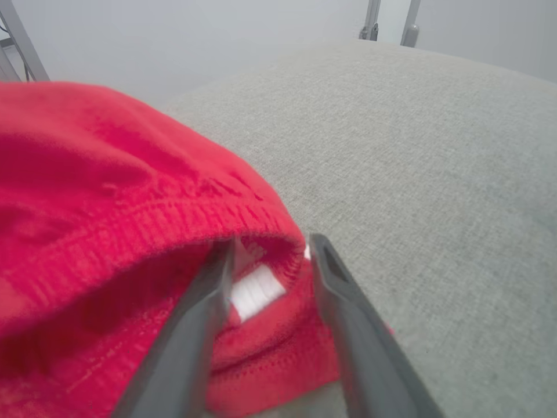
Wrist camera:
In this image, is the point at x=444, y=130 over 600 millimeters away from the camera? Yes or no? No
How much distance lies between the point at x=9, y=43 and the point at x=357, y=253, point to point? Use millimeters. Roughly 549 millimeters
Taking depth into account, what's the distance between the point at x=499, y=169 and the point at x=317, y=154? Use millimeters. Roughly 143 millimeters
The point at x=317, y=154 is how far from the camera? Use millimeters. Roughly 218 millimeters
